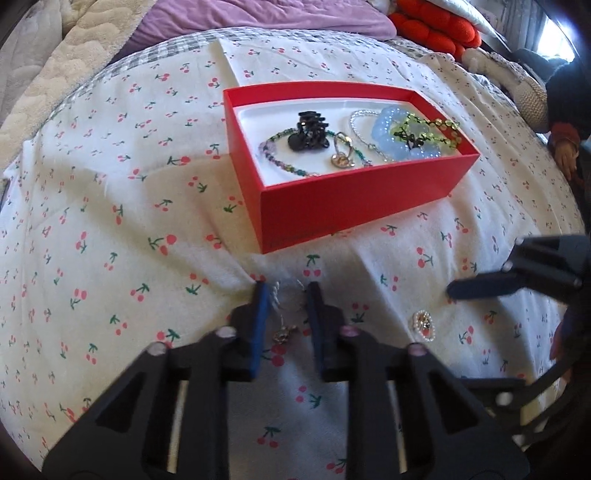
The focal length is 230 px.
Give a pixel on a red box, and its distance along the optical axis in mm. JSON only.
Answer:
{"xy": [351, 206], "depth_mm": 115}

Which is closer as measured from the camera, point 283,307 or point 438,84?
point 283,307

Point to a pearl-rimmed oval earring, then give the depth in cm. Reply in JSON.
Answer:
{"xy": [424, 325], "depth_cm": 10.9}

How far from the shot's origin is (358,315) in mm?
112

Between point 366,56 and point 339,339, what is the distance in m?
0.399

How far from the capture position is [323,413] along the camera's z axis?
0.273ft

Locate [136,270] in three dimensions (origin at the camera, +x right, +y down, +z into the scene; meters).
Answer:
(-0.085, 0.021, 0.108)

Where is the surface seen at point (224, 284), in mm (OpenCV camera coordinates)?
(-32, 27, 112)

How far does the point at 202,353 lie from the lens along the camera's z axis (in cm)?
6.6

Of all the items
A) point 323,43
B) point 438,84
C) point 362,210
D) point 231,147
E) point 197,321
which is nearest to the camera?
point 197,321

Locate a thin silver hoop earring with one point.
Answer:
(282, 332)

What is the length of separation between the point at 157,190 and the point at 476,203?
266mm

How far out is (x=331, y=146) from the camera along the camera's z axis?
0.131m

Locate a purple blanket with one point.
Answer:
(258, 18)

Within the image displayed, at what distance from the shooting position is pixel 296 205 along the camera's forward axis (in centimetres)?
9.7

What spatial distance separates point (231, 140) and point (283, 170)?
5.1cm

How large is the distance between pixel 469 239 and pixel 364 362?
151 mm

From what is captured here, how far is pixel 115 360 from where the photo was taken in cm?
8.3

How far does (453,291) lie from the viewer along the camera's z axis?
11.8 cm

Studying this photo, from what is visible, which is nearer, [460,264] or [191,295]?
[191,295]

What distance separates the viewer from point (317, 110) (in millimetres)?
145
